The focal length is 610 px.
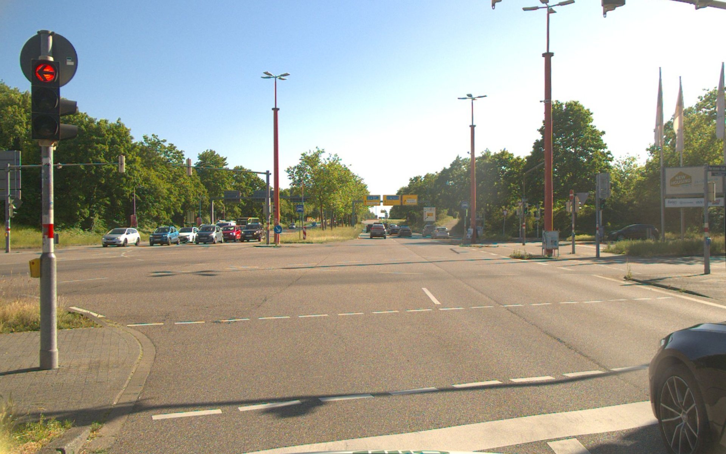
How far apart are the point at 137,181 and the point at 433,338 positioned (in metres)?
65.7

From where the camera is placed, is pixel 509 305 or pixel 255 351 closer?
pixel 255 351

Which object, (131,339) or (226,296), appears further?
(226,296)

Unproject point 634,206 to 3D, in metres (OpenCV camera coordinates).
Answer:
(29.56, -1.85, 68.03)

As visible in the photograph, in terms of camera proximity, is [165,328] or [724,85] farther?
[724,85]

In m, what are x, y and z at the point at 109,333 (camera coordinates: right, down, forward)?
(-3.81, 1.54, 8.97)

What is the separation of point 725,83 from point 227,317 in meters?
33.9

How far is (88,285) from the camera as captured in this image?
51.0ft

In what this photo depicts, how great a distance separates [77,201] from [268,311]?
61233mm

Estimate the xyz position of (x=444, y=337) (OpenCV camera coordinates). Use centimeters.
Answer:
(108, 155, 871)

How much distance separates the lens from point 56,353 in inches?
262

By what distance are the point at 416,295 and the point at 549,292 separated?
10.9 ft

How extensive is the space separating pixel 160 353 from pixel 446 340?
12.3ft

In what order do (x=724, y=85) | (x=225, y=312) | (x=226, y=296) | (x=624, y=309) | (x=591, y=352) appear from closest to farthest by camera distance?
(x=591, y=352)
(x=225, y=312)
(x=624, y=309)
(x=226, y=296)
(x=724, y=85)

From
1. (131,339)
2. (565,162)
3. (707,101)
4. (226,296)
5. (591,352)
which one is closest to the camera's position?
(591,352)

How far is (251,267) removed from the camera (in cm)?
2207

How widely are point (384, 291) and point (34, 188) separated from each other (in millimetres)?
57042

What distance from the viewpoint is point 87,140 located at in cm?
6630

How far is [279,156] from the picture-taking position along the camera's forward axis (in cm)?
4798

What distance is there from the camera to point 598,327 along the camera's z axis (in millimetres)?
9706

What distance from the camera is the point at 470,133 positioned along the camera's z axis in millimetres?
55061

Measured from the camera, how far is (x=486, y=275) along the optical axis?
18.9 metres

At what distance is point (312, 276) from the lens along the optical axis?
59.9 feet
